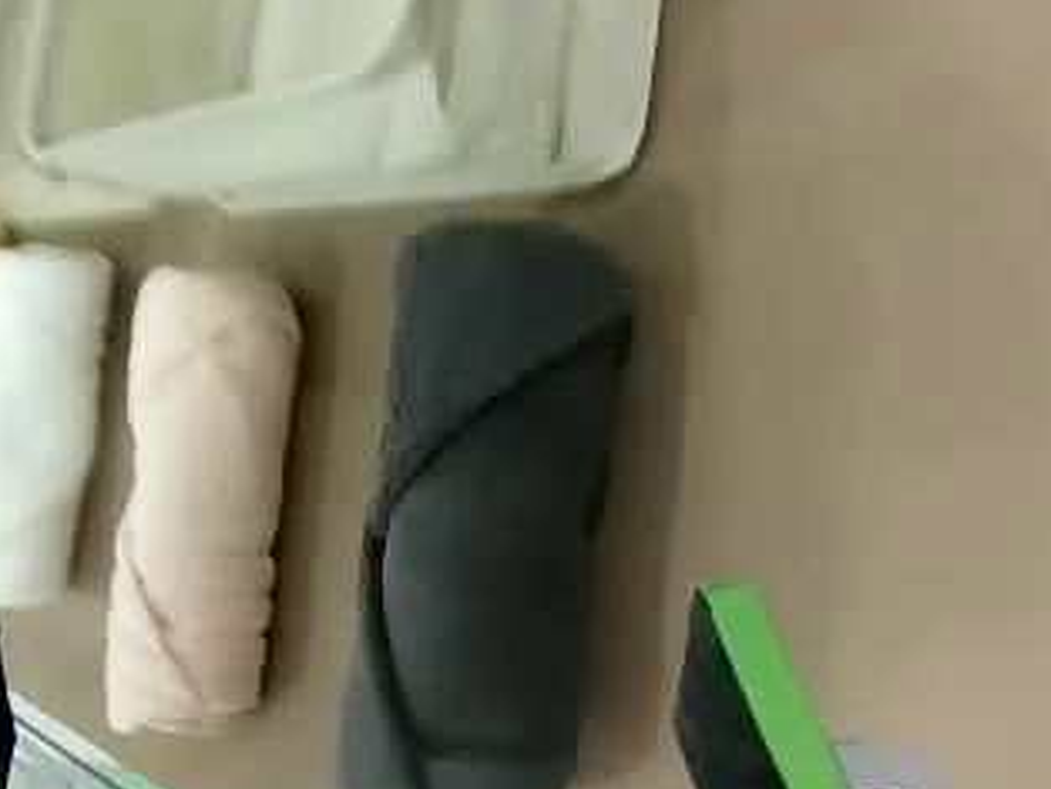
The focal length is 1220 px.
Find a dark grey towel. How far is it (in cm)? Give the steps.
Pixel: (515, 313)
Endpoints: (371, 516), (591, 544)
Apparent size = sqrt((591 - 371)**2 + (544 - 516)**2) = 222 px
Physical size ~ 7.7 cm
Depth = focal length * physical size / apparent size = 1220 * 7.7 / 222 = 42.3 cm
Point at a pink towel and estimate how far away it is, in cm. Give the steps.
Pixel: (216, 337)
Endpoints: (176, 729), (221, 278)
Apparent size = sqrt((221 - 176)**2 + (729 - 278)**2) = 453 px
Physical size ~ 20.6 cm
Depth = focal length * physical size / apparent size = 1220 * 20.6 / 453 = 55.5 cm
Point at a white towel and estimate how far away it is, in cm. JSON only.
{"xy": [31, 370], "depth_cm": 67.0}
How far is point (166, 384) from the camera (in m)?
0.54
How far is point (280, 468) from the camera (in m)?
0.56
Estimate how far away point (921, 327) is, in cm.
35.4
